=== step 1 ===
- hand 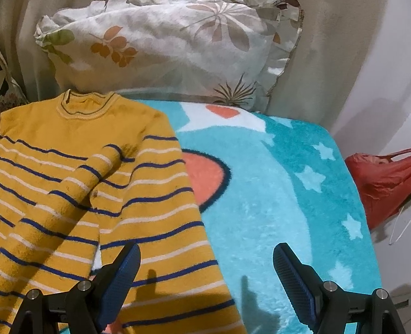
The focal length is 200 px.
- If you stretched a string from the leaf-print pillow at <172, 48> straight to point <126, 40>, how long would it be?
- About 7.6 centimetres.
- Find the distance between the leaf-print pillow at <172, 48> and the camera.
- About 27.5 centimetres.
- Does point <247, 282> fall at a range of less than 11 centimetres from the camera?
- No.
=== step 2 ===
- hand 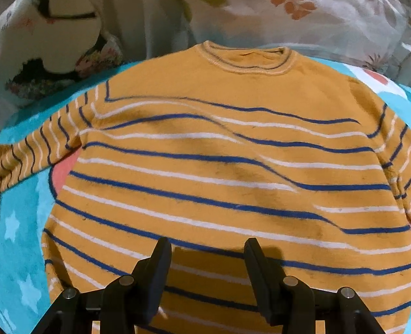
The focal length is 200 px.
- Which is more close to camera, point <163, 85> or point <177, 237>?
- Point <177, 237>.
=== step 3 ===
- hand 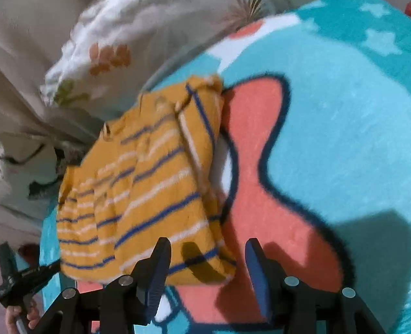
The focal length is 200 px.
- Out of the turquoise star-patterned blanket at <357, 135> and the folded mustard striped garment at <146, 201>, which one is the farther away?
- The folded mustard striped garment.
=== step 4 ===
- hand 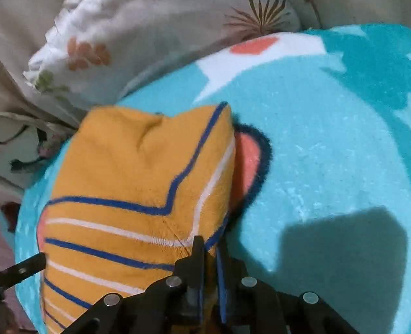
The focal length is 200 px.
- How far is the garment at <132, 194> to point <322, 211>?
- About 13.6 centimetres.
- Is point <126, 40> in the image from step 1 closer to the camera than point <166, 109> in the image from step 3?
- No.
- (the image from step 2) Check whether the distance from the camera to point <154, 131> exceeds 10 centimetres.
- Yes.
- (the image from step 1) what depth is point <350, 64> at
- About 30.1 centimetres.
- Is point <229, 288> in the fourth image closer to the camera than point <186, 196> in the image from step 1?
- Yes.
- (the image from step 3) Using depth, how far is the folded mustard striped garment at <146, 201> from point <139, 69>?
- About 25.0 centimetres.
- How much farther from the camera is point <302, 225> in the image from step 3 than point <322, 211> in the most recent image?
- 2.2 centimetres.
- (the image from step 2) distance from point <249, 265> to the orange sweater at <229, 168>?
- About 9.6 centimetres.
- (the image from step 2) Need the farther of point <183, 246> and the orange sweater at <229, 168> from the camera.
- The orange sweater at <229, 168>.
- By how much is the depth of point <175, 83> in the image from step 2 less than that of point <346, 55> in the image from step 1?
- 4.5 centimetres.
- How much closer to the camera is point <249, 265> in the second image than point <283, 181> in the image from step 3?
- 5.9 centimetres.
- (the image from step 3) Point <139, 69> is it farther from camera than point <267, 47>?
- Yes.
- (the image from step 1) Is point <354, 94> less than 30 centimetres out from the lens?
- No.
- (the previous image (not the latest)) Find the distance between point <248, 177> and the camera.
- About 16.5 centimetres.
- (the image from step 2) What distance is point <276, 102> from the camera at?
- About 21.5 centimetres.
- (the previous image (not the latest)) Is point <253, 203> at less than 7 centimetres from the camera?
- No.
